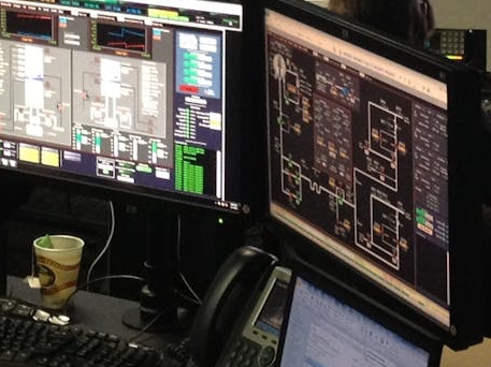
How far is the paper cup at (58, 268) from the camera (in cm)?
269.7
